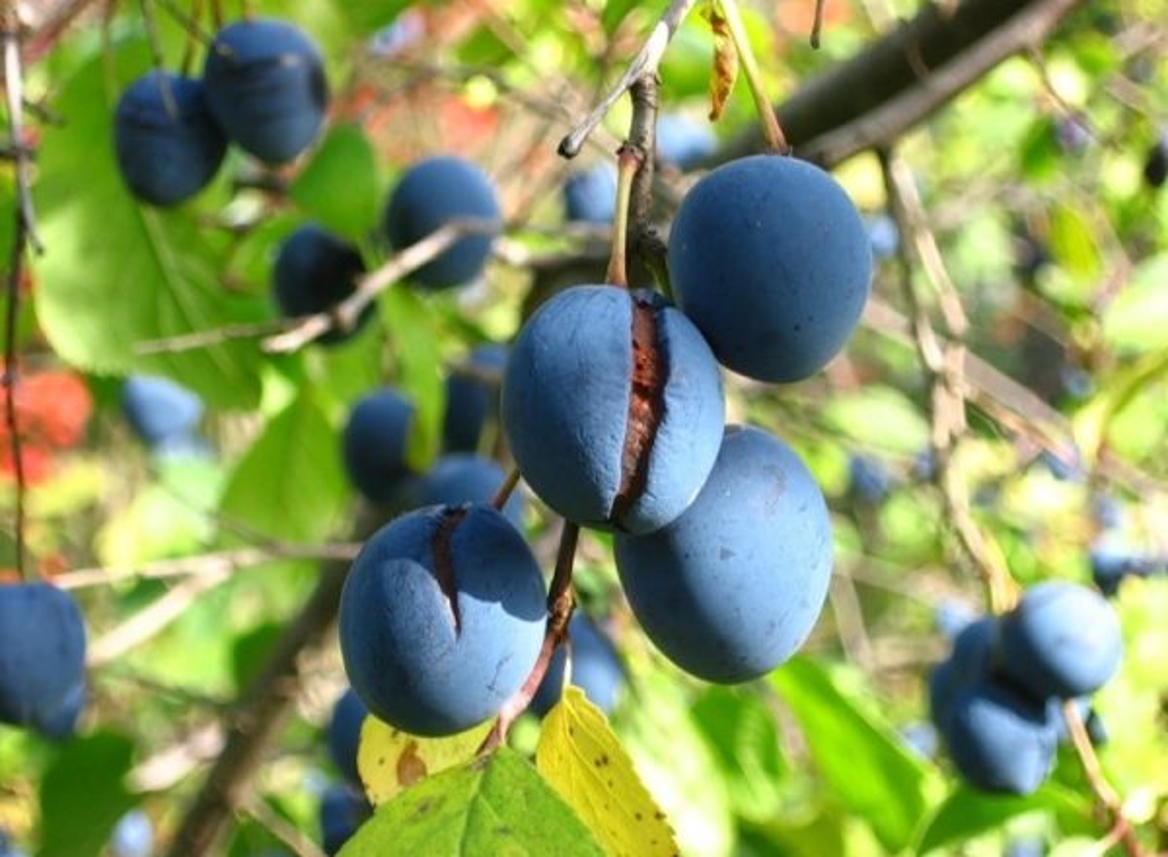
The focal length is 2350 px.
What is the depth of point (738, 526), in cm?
27.4
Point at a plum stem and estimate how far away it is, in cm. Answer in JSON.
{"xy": [549, 637], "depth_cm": 28.4}
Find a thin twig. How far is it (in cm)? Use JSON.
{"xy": [943, 376], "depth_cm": 42.4}
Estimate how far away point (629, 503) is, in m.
0.26
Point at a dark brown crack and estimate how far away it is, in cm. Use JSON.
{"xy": [641, 408], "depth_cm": 26.2}
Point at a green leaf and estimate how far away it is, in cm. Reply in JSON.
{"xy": [129, 261], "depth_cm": 47.2}
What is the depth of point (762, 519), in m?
0.28
